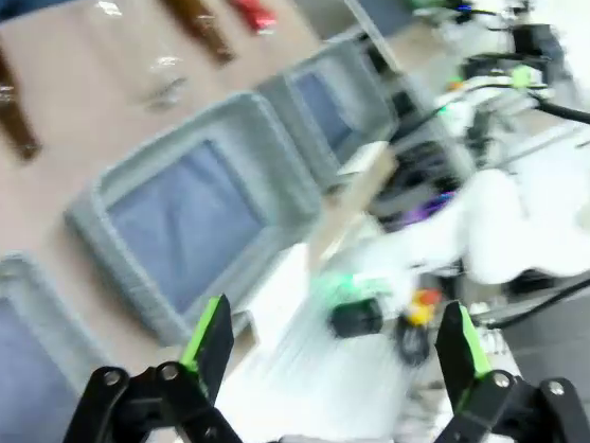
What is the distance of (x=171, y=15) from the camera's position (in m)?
0.587

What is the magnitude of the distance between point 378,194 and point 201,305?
1820mm

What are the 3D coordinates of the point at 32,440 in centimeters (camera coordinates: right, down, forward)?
(-27.5, 22.7, 28.5)

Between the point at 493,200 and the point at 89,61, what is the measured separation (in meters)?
0.741

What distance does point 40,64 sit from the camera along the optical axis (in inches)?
16.26

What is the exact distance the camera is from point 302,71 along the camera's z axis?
74.6 centimetres

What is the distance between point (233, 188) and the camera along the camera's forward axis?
22.44 inches

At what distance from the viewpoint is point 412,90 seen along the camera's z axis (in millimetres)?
1653

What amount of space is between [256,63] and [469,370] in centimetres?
70.4

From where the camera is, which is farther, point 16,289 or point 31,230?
point 31,230

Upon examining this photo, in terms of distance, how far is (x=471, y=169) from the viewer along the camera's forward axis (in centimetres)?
178.1

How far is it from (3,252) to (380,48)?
5.596 feet

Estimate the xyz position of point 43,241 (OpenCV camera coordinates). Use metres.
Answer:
(-0.286, 0.023, 0.373)

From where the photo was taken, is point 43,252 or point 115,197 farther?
point 115,197

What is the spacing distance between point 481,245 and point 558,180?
55.17 inches

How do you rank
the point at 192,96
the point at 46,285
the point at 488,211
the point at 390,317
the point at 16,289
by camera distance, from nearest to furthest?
the point at 46,285
the point at 16,289
the point at 192,96
the point at 488,211
the point at 390,317

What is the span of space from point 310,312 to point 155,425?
2.388ft

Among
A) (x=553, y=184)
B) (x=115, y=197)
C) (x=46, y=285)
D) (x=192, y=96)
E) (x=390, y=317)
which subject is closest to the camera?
(x=46, y=285)

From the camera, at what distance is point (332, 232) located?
698mm

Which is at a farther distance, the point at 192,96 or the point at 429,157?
the point at 429,157

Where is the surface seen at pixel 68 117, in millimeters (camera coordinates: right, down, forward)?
(-296, -134, 428)

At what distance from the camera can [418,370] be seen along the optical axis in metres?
0.986

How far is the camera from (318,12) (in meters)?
2.439
